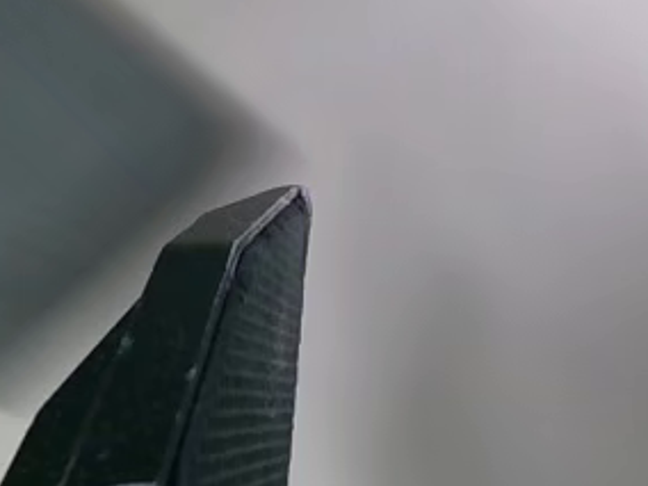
The estimated depth of the surface at (19,471) from the camera is 6 cm.
The surface at (201,425) lies at roughly 7 cm from the camera.
From the viewpoint of this photo, the surface at (236,473) is 7 cm away.
The scene depth at the surface at (222,400) is 7 cm.
